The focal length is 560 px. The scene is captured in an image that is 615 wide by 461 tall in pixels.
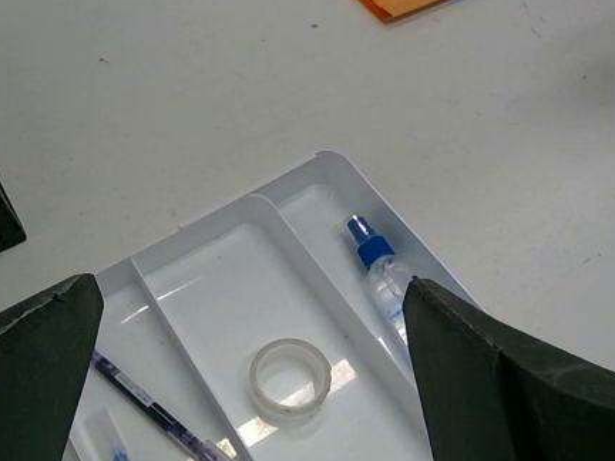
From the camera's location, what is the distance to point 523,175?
484 millimetres

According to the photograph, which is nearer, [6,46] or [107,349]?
[107,349]

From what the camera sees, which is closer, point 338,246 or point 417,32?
point 338,246

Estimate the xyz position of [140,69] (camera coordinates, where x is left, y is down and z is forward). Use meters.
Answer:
(0.152, -0.147, 0.498)

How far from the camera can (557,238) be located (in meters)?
0.456

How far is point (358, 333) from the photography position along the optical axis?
0.376 m

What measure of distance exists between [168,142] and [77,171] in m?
0.077

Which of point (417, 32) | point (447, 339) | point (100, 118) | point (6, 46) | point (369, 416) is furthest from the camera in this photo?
point (417, 32)

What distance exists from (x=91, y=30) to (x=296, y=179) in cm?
26.5

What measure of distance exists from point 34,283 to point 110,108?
169mm

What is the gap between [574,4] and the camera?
0.614 meters

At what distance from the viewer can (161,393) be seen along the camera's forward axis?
0.352 m

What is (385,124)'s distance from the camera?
0.497 meters

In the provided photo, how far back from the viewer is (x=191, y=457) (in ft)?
1.098

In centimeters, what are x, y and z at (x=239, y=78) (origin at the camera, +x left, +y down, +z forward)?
(6.2, -13.8, 50.6)

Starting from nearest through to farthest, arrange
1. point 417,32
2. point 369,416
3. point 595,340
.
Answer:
point 369,416 < point 595,340 < point 417,32

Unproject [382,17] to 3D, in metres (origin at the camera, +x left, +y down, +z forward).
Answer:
(-0.075, -0.214, 0.565)

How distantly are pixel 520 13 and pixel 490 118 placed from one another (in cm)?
16.3

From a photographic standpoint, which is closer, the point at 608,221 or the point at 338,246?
the point at 338,246

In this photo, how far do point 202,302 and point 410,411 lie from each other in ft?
0.510

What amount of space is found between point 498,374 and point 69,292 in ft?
0.308

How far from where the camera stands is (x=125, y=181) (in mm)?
436

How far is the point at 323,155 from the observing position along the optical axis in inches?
16.60
